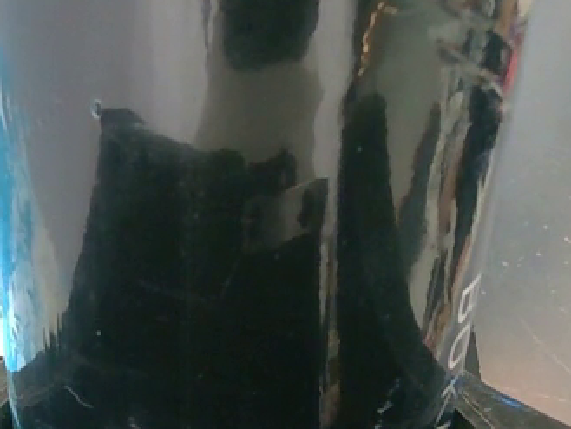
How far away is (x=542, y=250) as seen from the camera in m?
0.429

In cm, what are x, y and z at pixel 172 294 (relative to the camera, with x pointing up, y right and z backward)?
(-0.9, -1.2, -7.2)

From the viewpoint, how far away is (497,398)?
0.105m

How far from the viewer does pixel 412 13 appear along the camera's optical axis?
0.219ft

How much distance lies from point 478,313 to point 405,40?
353mm

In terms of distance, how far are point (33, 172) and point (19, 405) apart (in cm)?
3.7

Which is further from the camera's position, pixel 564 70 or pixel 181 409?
pixel 564 70

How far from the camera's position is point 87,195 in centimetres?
7.0

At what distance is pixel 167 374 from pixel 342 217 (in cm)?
2.6

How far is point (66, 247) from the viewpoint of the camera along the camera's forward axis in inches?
2.88

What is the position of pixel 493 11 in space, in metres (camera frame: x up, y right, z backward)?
(0.021, 0.021, -0.072)

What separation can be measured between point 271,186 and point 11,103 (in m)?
0.029

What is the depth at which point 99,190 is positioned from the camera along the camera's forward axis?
69 mm

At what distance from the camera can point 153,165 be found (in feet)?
0.221

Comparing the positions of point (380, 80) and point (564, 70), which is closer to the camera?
point (380, 80)

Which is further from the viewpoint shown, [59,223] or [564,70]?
[564,70]

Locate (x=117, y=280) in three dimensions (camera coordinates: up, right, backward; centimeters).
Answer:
(-0.7, -1.8, -7.2)

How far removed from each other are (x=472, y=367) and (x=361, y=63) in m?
0.342

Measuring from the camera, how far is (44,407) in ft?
0.277

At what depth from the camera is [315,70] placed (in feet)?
0.214
